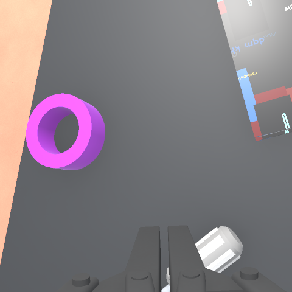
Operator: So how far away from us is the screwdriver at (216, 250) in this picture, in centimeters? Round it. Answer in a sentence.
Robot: The z-distance from the camera to the screwdriver at (216, 250) is 19 centimeters.
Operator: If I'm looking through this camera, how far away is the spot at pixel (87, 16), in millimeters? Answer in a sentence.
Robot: The spot at pixel (87, 16) sits 264 millimeters from the camera.
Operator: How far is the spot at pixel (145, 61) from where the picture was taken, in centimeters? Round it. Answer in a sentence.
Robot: The distance between the lens and the spot at pixel (145, 61) is 24 centimeters.
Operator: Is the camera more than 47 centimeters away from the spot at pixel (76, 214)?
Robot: no
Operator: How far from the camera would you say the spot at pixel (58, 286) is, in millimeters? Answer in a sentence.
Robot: The z-distance from the camera to the spot at pixel (58, 286) is 238 millimeters.
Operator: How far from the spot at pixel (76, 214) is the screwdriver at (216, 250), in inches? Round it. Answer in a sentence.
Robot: A straight line from the screwdriver at (216, 250) to the spot at pixel (76, 214) would be 4 inches long.
